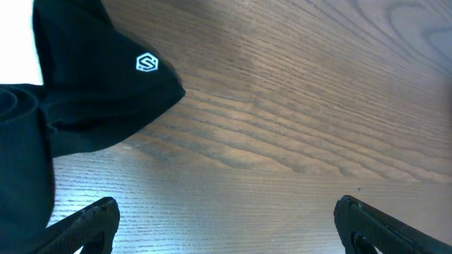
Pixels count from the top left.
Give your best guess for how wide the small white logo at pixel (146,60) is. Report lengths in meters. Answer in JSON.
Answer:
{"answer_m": 0.017}
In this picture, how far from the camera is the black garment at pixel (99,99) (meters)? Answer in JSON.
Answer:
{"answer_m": 0.173}
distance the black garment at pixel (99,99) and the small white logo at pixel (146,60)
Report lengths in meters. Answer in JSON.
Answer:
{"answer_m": 0.048}
